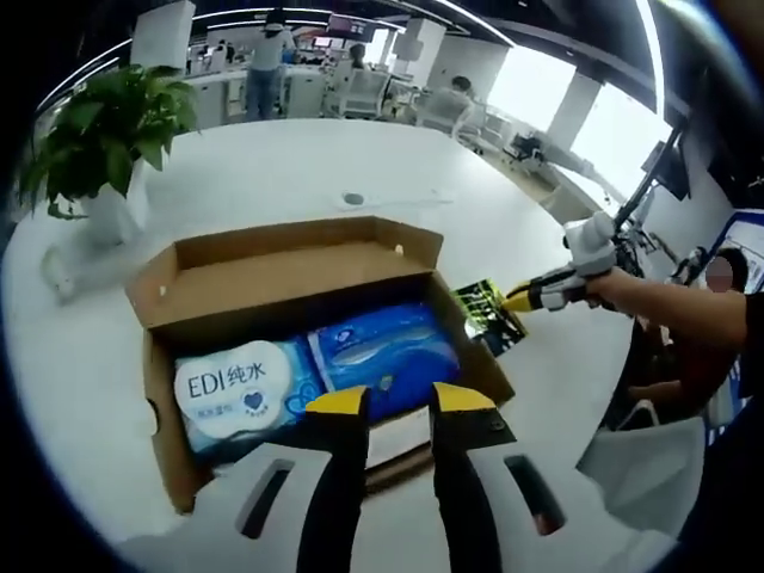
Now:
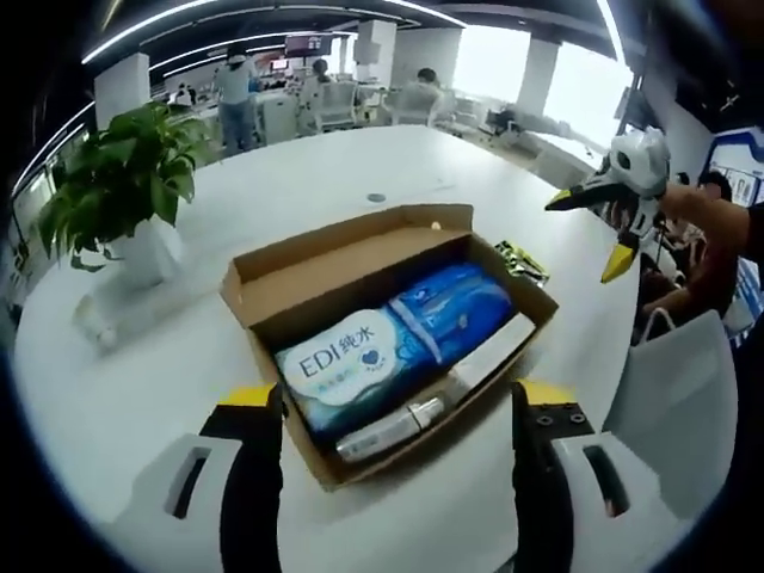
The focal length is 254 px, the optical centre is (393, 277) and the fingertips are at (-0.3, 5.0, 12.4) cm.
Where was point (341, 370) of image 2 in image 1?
[222, 402]
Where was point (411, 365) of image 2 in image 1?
[299, 422]
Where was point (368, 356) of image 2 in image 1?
[251, 397]
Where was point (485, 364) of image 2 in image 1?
[386, 449]
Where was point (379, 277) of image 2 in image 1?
[306, 303]
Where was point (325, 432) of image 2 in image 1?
[201, 456]
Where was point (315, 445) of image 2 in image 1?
[190, 465]
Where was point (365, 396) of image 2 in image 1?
[240, 438]
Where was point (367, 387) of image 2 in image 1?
[242, 430]
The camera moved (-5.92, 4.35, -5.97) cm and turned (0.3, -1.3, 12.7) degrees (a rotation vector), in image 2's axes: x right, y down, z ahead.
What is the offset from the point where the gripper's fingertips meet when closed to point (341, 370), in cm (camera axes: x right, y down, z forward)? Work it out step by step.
In image 1: (222, 402)
Lens distortion: too large to triangulate
Estimated depth ≈ 20.7 cm
Right of the camera ≈ -4.4 cm
Down from the camera ≈ 8.0 cm
From the fingertips = (right, down, depth) - fingertips = (-4.4, 8.0, 20.7) - (-0.3, 5.0, 12.4) = (-4.1, 3.0, 8.3) cm
If I closed now, would that point be between the fingertips? no
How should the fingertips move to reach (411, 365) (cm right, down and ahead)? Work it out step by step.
In image 1: (299, 422)
Lens distortion: too large to triangulate
Estimated depth ≈ 22.6 cm
Right of the camera ≈ 1.7 cm
Down from the camera ≈ 8.2 cm
From the fingertips = (right, down, depth) - fingertips = (1.7, 8.2, 22.6) - (-0.3, 5.0, 12.4) = (2.0, 3.2, 10.2) cm
If I closed now, would that point be between the fingertips? no
